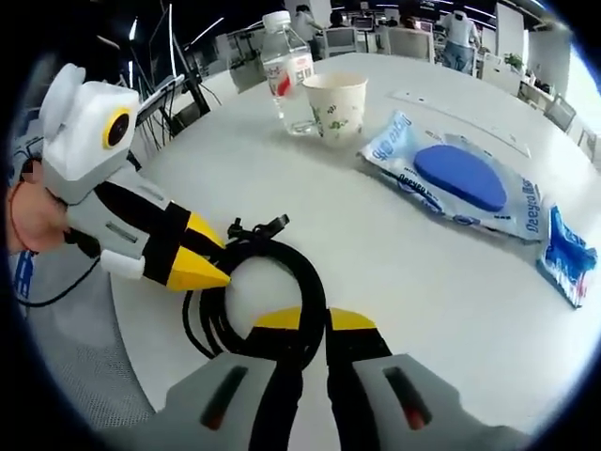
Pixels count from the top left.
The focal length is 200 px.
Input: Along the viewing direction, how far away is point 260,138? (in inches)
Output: It's 10.8 in away.
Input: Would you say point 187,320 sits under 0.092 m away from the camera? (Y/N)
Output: N
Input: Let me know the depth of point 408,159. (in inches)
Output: About 7.0 in.
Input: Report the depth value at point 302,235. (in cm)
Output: Maybe 16.1 cm.
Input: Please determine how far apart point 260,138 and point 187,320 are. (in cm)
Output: About 25.5 cm.
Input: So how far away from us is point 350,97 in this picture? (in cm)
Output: That's 15.9 cm.
